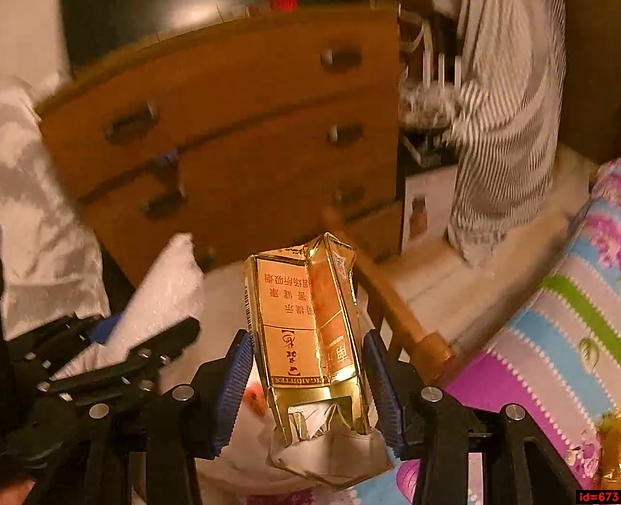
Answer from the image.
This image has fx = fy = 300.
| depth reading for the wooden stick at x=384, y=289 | 289 mm. |
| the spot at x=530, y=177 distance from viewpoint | 858 mm. |
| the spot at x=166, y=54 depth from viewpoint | 319 mm. |
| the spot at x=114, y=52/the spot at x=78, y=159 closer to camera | The spot at x=114, y=52. |
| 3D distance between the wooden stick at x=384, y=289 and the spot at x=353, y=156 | 408 mm. |
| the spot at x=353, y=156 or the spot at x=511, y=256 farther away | The spot at x=511, y=256. |
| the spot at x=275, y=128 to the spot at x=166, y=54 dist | 236 mm. |
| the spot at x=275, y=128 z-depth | 495 mm. |
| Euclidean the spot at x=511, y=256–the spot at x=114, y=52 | 1174 mm. |
